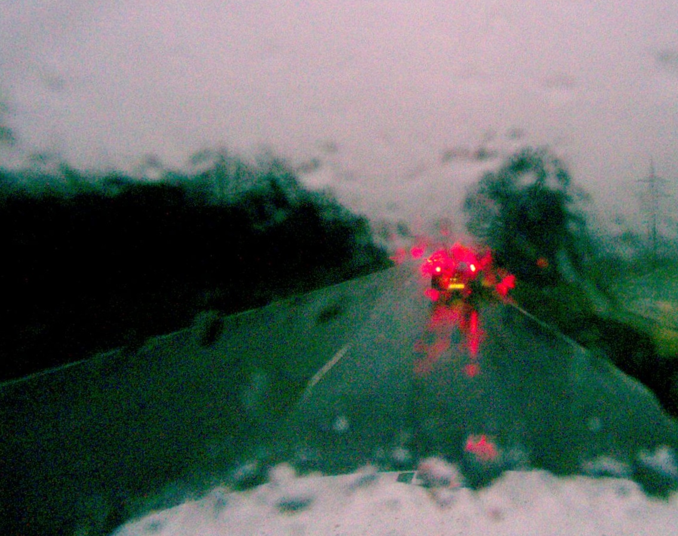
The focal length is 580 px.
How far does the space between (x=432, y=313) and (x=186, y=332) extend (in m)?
8.27

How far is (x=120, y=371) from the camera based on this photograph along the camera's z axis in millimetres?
8418

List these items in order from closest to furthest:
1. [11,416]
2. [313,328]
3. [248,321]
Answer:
[11,416]
[313,328]
[248,321]

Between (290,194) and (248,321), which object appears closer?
(248,321)

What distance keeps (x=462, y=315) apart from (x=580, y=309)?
495cm

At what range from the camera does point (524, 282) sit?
86.6ft

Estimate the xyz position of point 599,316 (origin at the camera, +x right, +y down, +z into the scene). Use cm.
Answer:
(631, 118, 1316)

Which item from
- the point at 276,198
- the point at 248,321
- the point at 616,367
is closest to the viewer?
the point at 616,367

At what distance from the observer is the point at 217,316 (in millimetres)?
15267

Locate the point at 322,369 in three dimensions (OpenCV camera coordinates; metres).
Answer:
(-0.16, 1.34, 7.97)

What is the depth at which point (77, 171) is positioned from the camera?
20757mm

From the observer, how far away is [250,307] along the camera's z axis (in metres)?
18.1

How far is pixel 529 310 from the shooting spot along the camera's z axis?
49.2 ft

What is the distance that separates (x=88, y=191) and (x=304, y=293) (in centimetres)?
849

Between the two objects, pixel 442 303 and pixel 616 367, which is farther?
pixel 442 303

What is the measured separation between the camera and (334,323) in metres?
13.7

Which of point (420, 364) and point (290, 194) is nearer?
point (420, 364)

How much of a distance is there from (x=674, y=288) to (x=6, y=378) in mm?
8992

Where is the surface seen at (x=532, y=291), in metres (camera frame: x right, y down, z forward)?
(7.05, 0.85, 20.11)

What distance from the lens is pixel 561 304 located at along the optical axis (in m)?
14.9

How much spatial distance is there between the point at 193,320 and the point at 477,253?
878 centimetres

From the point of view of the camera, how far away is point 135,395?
6.97m

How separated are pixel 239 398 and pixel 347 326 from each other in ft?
20.7
